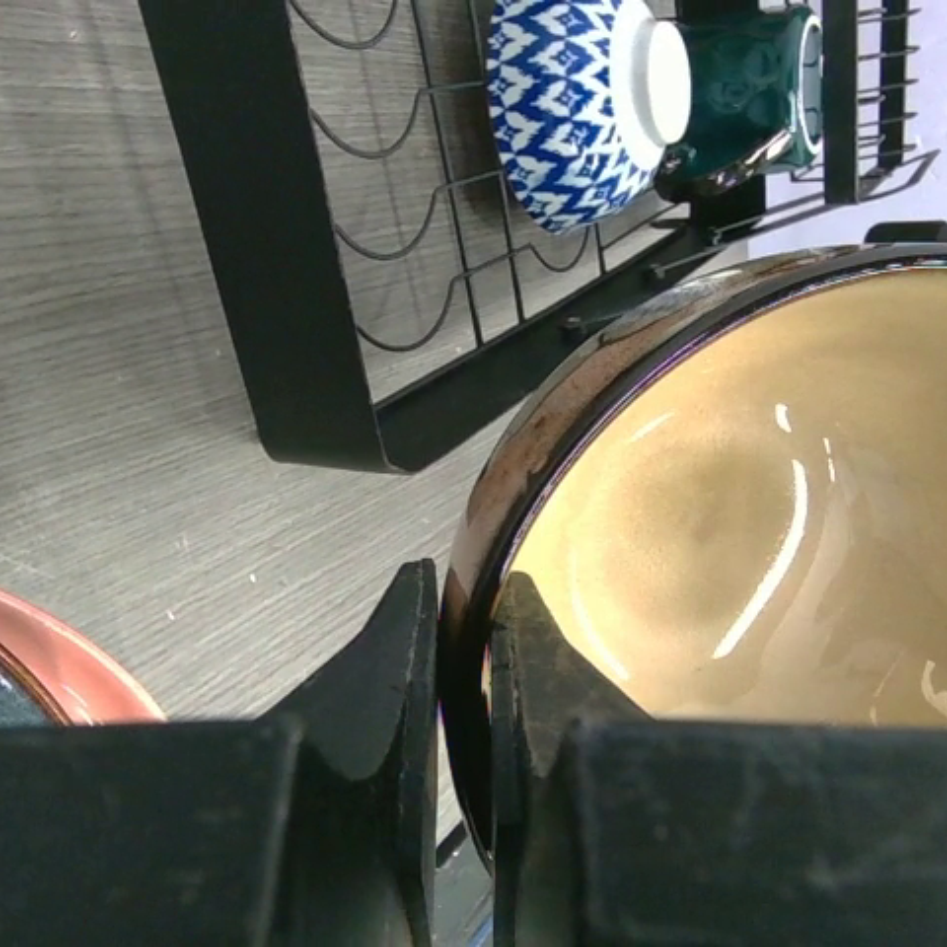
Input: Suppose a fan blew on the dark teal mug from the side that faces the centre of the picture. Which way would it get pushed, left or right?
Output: right
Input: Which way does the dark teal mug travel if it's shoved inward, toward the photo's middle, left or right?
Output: left
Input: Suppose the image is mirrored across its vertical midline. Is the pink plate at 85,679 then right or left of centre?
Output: right
